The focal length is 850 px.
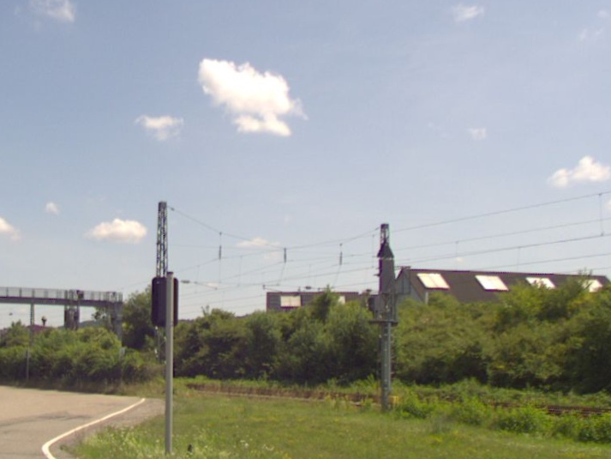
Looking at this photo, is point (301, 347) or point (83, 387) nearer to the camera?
point (83, 387)

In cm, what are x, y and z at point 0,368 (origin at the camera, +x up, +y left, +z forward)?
(-1095, 2499, 6725)

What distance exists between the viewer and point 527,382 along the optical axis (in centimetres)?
5239

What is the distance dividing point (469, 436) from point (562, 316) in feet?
118

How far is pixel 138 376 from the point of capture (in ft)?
146

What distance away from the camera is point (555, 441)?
25.4m

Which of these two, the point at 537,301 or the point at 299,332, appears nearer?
the point at 537,301

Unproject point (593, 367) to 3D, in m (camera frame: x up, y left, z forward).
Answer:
(-7.09, -14.39, 48.61)

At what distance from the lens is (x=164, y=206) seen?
1916 inches

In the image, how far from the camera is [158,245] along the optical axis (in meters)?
48.3

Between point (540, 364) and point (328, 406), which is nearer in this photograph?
point (328, 406)

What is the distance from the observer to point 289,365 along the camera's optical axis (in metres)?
71.5

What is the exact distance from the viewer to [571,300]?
194 feet

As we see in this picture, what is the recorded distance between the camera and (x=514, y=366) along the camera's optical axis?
177ft

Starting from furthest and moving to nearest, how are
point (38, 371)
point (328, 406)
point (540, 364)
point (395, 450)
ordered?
point (38, 371), point (540, 364), point (328, 406), point (395, 450)

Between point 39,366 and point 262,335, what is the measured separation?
22.9 m

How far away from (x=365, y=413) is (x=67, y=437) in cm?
1616

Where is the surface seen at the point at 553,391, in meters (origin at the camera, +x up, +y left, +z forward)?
(-8.72, -13.05, 50.58)

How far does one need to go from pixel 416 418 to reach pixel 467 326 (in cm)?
3349

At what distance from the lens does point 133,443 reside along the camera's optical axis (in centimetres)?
1445

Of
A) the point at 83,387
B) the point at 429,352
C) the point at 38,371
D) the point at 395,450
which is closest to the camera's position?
the point at 395,450

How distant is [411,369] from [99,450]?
48630mm

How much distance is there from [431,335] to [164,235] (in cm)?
2445
